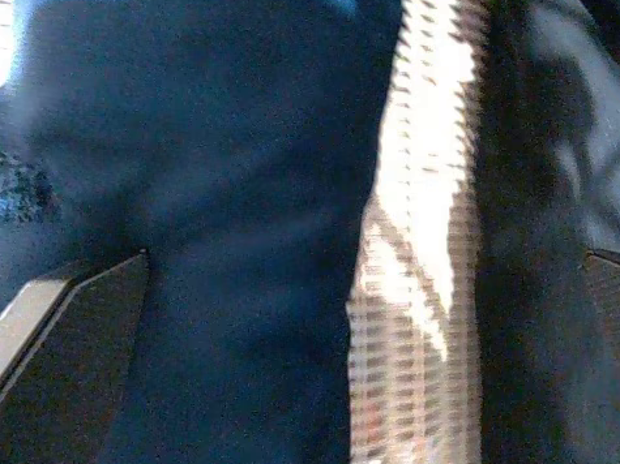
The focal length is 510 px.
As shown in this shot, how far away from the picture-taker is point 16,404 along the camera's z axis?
0.210 feet

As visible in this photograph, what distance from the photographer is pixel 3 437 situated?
6.2 centimetres

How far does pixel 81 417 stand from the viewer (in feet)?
0.264

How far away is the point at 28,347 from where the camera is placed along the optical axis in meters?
0.068

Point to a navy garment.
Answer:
(222, 160)

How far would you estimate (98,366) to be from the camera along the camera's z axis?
3.40 inches

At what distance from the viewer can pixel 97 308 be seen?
0.283 ft

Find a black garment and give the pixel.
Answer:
(589, 147)

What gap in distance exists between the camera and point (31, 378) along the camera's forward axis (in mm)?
67

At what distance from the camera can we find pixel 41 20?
3.96 inches
